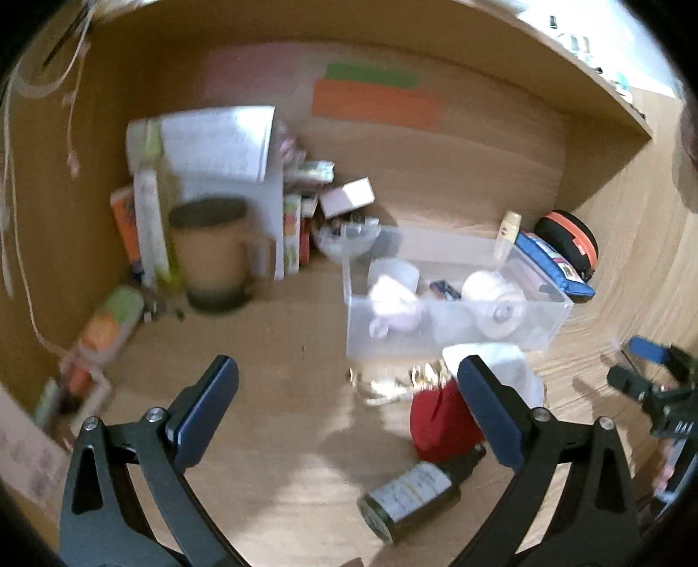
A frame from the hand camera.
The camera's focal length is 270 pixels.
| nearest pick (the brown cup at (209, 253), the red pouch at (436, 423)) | red pouch |
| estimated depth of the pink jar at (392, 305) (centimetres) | 21.0 |
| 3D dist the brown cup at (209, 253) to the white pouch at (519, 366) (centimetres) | 28.9 |
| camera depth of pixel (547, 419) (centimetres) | 5.8 |
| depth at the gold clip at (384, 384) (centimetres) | 22.5 |
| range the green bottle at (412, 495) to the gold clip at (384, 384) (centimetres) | 11.9 |
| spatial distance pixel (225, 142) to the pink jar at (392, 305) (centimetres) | 21.9 |
